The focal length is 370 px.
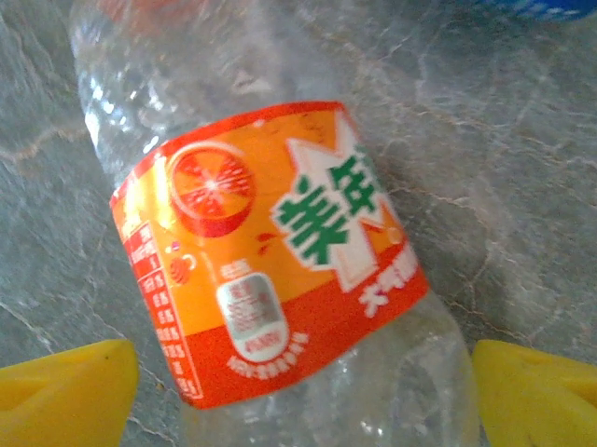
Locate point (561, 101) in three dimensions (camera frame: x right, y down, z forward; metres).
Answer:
(0.070, -0.032, 0.097)

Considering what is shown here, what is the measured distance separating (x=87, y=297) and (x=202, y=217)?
9.2 cm

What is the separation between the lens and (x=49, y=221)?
121 millimetres

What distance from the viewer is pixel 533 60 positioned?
0.318 feet

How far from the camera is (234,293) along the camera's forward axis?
55 millimetres

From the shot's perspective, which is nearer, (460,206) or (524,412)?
(524,412)

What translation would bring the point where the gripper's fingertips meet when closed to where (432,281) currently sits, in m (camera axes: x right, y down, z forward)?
(0.038, -0.017, 0.013)

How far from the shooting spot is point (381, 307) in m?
0.06

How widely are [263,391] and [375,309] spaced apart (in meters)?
0.02

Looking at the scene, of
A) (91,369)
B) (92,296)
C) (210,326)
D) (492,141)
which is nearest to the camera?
(210,326)

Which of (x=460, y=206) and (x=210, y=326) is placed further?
(x=460, y=206)

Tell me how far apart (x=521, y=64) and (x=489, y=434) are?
0.10 metres

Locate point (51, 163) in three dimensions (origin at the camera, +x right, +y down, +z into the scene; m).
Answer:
(-0.082, -0.019, 0.119)

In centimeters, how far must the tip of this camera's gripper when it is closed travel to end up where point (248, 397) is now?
4.0

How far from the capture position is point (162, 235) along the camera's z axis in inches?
2.28

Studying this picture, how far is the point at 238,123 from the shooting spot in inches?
2.19

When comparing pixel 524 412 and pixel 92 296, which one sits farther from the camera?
pixel 92 296

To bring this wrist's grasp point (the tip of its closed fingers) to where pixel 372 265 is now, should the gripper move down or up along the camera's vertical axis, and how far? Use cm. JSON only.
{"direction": "up", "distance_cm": 2.7}

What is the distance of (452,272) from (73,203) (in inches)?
4.79

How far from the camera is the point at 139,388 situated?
0.12m

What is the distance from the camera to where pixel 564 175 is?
0.324ft

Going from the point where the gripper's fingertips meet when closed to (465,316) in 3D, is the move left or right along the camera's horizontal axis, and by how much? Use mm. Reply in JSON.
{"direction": "right", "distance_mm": 47}

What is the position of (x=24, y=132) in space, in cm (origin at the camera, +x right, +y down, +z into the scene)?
(-9.2, -2.9, 11.9)

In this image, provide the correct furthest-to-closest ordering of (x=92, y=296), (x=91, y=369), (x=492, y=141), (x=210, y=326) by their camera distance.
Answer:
(x=92, y=296) → (x=492, y=141) → (x=91, y=369) → (x=210, y=326)

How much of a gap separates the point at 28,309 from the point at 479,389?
14.4 cm

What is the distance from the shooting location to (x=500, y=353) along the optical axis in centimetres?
8.2

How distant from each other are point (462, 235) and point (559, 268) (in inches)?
1.10
